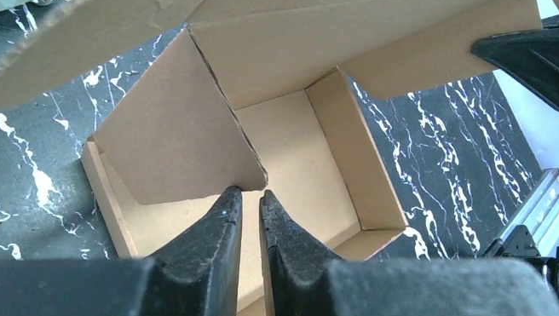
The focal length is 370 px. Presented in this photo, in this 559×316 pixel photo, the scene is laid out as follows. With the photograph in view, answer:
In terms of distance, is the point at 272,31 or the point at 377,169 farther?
the point at 377,169

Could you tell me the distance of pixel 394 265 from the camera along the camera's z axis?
0.035m

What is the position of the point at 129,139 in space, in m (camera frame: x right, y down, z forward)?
(-0.088, -0.011, 0.211)

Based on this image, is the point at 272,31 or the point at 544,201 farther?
the point at 544,201

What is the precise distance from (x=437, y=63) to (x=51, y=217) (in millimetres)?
338

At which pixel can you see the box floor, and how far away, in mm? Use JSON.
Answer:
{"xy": [293, 146], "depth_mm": 400}

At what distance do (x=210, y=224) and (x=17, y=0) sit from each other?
0.884 ft

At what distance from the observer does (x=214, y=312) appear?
67 mm

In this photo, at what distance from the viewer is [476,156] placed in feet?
1.981

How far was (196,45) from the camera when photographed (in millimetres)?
133

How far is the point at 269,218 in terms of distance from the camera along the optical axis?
0.107 m

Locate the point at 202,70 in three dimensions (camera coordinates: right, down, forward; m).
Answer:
(-0.029, -0.033, 0.138)

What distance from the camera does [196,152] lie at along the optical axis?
0.168 m

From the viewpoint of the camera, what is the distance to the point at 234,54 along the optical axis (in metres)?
0.181

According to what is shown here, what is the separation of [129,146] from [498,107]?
66.8cm

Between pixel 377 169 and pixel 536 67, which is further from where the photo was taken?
pixel 377 169

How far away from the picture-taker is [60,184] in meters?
0.279

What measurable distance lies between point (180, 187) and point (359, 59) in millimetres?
229
